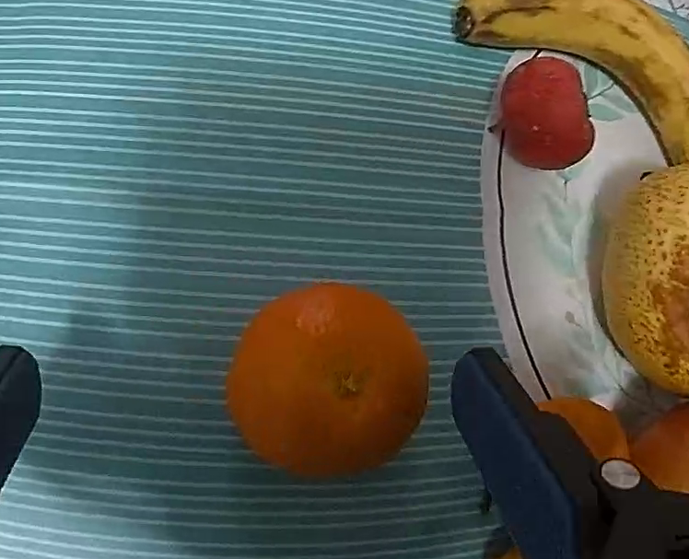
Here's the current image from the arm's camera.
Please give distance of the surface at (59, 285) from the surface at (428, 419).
about 107 mm

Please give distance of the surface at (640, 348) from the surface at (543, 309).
about 35 mm

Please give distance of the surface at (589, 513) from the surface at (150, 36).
about 166 mm

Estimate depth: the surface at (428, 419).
about 156 mm

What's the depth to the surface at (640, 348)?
about 151 mm

